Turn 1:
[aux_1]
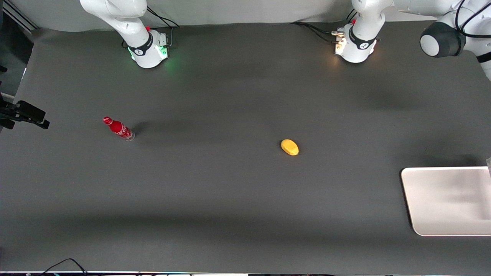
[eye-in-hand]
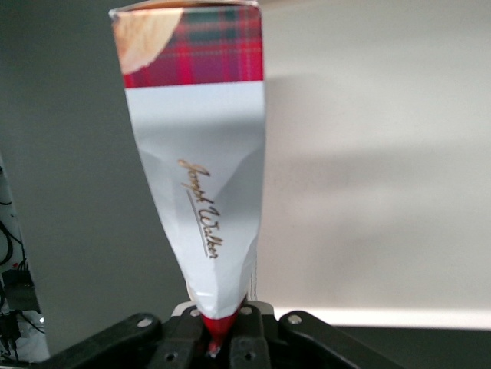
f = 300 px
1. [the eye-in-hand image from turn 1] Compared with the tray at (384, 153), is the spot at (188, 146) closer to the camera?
Yes.
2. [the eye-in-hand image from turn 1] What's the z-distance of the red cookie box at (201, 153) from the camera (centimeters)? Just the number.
7.7
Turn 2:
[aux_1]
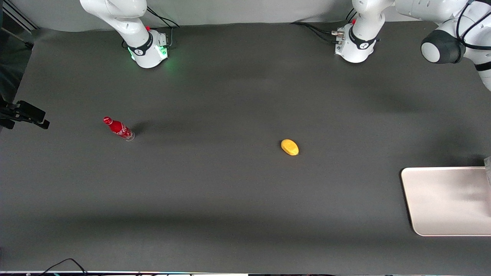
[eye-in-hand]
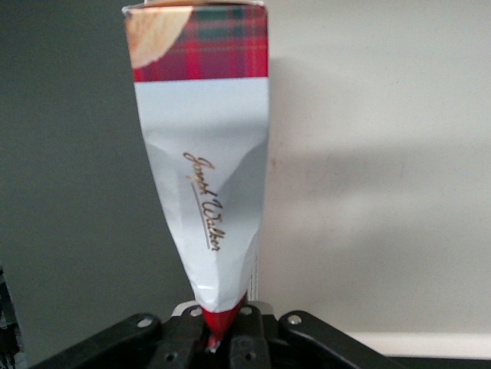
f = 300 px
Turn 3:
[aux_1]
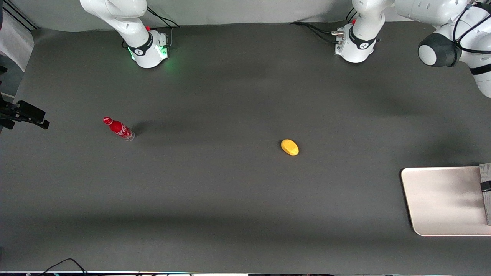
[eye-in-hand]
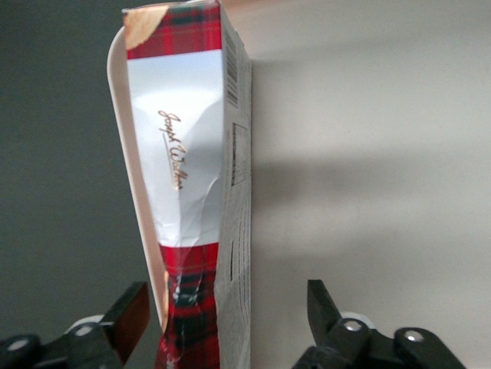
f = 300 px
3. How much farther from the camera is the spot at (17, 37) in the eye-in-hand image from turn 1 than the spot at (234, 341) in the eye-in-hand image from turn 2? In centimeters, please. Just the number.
20.8
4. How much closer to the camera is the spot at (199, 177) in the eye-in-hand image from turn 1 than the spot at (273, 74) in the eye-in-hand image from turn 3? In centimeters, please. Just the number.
11.9
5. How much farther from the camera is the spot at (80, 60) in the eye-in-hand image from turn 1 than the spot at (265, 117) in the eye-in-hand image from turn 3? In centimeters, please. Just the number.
8.7
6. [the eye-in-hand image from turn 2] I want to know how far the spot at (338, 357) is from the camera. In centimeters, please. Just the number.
8.9
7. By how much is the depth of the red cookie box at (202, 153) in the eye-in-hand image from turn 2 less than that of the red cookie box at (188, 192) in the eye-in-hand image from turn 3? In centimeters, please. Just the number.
2.5
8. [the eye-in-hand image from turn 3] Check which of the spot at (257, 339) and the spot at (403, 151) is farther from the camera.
spot at (257, 339)
